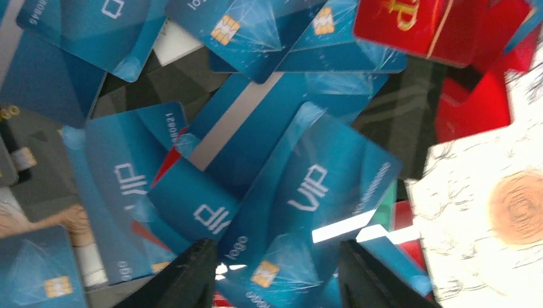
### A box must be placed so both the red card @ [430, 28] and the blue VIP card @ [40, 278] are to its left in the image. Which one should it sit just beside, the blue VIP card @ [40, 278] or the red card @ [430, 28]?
The red card

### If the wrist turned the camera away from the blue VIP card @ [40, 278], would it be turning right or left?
Right

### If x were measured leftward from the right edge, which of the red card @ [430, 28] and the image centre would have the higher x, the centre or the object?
The centre

